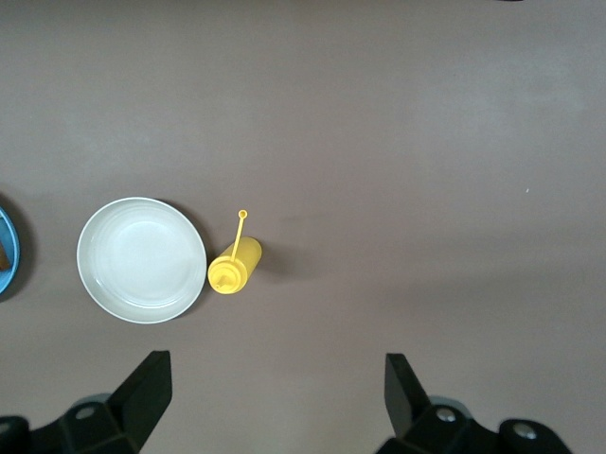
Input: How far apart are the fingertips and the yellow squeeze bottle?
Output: I'd put it at 270 millimetres.
